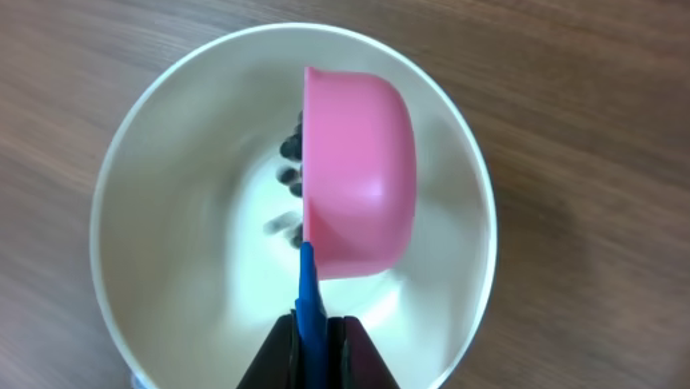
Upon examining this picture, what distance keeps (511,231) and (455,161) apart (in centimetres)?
10.0

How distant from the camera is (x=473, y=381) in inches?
9.79

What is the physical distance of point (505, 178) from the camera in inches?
9.95

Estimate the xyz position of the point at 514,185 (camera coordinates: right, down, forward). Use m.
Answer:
(0.096, -0.006, 0.252)

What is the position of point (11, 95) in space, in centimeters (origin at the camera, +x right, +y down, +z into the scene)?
(-27.1, -8.0, 33.1)

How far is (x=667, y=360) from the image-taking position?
0.760 ft

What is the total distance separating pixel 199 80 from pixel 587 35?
21.6cm

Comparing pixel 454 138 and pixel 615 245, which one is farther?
pixel 615 245

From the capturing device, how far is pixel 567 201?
24.6 cm

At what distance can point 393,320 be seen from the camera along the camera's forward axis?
0.216 m

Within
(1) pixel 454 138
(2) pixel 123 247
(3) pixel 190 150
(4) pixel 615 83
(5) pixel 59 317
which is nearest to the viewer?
(1) pixel 454 138

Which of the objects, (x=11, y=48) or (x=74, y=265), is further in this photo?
(x=11, y=48)

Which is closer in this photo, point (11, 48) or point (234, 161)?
point (234, 161)

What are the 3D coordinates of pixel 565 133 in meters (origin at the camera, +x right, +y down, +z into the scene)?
(0.123, -0.035, 0.248)

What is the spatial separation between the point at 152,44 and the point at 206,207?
152mm

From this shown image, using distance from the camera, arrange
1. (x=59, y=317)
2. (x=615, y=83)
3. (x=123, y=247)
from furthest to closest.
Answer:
1. (x=59, y=317)
2. (x=615, y=83)
3. (x=123, y=247)

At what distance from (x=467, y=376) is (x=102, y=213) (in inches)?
8.24

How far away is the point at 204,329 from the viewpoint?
21.6cm

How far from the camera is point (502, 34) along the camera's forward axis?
0.259 meters

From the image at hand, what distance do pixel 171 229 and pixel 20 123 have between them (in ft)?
0.689

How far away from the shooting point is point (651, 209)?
238 mm

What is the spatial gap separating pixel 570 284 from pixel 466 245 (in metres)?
0.099

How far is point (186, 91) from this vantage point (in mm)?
195
